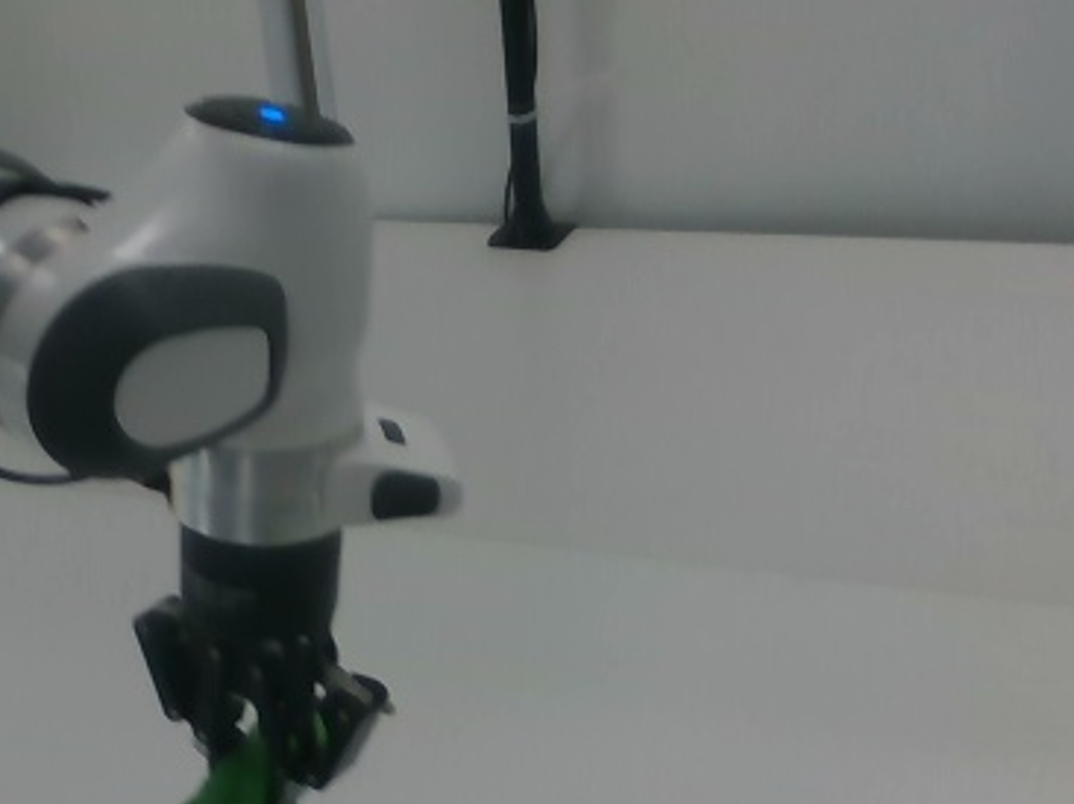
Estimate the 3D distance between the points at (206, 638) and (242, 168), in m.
0.251
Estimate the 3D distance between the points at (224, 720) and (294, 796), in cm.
5.3
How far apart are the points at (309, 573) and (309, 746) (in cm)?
11.1
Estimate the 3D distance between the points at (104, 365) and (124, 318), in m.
0.019
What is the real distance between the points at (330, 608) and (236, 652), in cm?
5.5
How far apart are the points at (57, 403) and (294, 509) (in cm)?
14.0
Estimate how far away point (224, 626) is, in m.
0.799
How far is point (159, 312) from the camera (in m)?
0.654
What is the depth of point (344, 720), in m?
0.813
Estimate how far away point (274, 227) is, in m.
0.687
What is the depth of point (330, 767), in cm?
83.5
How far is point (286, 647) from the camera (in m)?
0.819
